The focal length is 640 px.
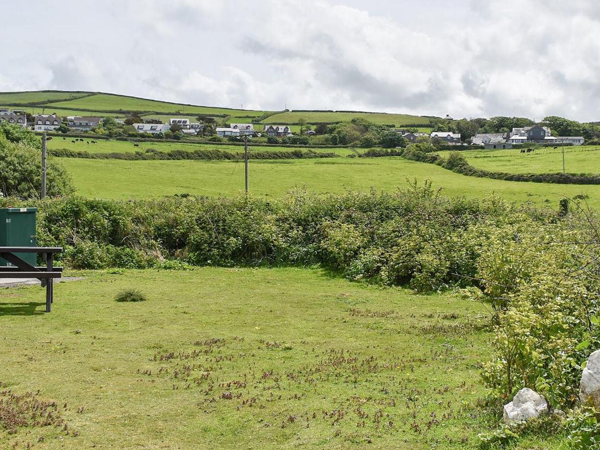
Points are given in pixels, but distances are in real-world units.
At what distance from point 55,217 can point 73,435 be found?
17.0 meters

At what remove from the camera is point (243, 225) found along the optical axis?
77.0 feet

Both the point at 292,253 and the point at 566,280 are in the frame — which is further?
the point at 292,253

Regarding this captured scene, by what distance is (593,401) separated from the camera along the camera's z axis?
19.6 ft

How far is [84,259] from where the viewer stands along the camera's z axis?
21796mm

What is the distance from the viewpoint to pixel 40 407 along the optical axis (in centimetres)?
791

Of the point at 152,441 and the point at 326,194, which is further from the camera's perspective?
the point at 326,194

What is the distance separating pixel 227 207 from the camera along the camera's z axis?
78.9 feet

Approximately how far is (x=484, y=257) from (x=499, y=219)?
634 centimetres

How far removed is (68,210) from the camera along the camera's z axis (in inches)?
894

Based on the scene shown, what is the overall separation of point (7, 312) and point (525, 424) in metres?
11.6

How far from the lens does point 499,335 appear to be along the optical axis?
24.5 feet

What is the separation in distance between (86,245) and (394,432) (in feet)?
56.4

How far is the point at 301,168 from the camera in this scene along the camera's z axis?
64520 mm

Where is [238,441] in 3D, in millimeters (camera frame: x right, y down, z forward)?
(-653, 2303, 6962)

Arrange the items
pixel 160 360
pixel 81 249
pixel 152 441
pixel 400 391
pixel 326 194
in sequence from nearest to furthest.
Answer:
pixel 152 441 < pixel 400 391 < pixel 160 360 < pixel 81 249 < pixel 326 194

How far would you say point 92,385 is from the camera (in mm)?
8952

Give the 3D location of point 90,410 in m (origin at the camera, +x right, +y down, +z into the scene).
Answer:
(-2.50, 2.22, 7.92)

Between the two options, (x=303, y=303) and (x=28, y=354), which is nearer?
(x=28, y=354)

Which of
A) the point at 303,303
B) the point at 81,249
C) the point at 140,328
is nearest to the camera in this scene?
the point at 140,328

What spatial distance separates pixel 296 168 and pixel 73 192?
25.7 meters

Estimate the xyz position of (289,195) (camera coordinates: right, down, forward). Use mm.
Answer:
(-405, -1166, 25406)

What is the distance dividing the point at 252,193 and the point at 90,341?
50.6 ft
